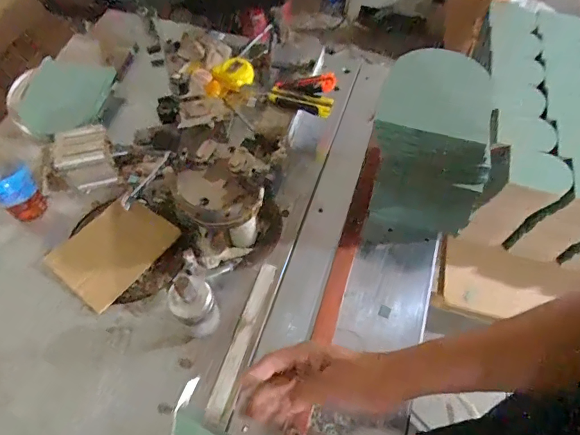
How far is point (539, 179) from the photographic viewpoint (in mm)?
1203

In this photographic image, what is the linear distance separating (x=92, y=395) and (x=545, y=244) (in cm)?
130.6

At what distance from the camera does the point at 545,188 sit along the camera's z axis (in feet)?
3.96

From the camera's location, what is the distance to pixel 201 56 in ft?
2.85

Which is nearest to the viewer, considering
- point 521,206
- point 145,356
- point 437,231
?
point 145,356

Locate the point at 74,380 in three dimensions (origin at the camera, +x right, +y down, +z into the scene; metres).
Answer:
(-0.289, 0.219, 0.566)

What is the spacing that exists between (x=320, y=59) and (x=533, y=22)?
3.573ft

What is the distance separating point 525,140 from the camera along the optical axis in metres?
1.25

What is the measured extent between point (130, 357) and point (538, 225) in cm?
120.9

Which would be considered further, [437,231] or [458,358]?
[437,231]

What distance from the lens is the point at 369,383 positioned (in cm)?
40.4

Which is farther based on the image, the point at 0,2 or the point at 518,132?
the point at 518,132

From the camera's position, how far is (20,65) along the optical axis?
109.6cm

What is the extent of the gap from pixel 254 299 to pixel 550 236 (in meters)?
1.08

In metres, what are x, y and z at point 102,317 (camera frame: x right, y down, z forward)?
(-0.272, 0.146, 0.612)

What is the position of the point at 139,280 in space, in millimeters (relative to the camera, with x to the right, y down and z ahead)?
(-227, 95, 637)

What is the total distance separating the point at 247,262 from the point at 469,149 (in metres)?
0.35

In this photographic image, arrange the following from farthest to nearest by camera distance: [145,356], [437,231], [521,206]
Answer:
[521,206] > [437,231] > [145,356]

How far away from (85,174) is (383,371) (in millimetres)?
563

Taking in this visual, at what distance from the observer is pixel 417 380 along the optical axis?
403 millimetres

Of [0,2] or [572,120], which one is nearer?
[0,2]

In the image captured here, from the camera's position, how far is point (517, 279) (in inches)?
54.00

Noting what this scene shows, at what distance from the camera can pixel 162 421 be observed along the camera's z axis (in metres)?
0.54
